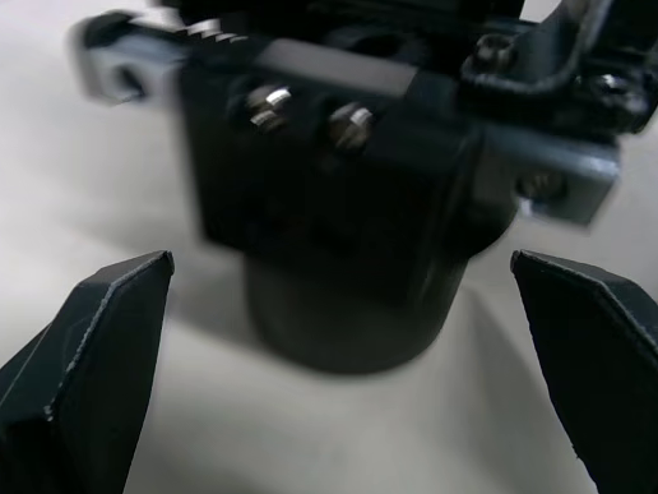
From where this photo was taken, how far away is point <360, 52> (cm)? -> 7.6 centimetres
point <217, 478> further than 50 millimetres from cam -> yep
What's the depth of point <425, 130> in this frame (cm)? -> 6.1 centimetres
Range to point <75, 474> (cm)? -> 6.0 centimetres
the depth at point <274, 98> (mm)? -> 64 millimetres
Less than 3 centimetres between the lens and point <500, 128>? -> nope
